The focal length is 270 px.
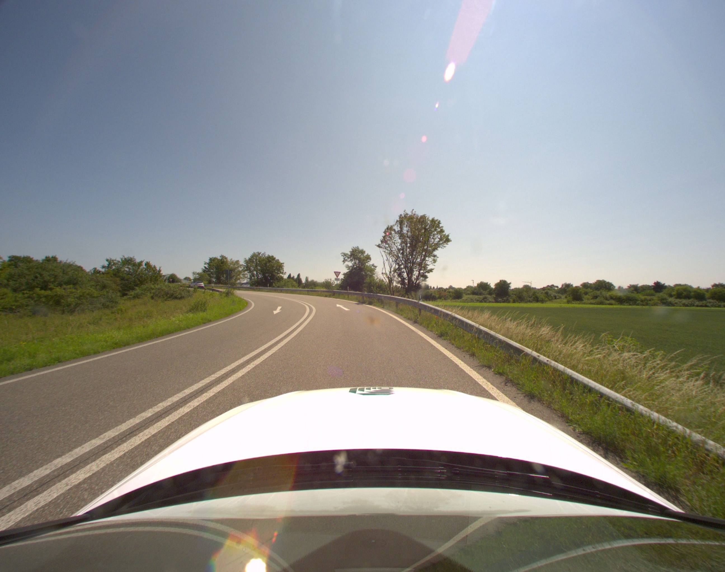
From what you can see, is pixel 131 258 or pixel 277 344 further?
pixel 131 258

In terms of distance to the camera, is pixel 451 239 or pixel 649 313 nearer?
pixel 451 239

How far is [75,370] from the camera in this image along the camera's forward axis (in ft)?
17.4

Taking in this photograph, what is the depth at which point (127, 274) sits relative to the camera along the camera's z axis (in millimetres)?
42628

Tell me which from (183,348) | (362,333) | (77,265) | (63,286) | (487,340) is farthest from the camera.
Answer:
(77,265)

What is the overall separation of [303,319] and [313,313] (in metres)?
2.36

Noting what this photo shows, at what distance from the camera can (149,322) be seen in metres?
12.1

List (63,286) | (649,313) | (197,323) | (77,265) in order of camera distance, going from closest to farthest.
1. (197,323)
2. (63,286)
3. (77,265)
4. (649,313)

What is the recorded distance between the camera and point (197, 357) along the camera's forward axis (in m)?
5.99

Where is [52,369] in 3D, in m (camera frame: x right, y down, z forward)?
(-6.29, 1.68, 5.42)

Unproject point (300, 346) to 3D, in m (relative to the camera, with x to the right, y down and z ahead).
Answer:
(-1.70, 1.54, 6.83)

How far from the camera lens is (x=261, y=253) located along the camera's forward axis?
61.0 metres

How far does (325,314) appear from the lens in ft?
45.5

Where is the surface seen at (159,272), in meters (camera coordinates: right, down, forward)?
(-35.59, -1.96, 46.34)

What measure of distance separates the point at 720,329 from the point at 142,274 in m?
71.3

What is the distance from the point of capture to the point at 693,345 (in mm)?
16877

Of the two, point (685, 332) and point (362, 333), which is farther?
point (685, 332)

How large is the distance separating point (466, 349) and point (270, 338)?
5.34m

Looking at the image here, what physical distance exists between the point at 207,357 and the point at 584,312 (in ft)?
184

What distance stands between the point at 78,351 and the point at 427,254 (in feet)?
73.2

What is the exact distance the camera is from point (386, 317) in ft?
40.2

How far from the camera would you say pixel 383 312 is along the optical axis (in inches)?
554

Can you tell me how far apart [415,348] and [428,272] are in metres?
19.2
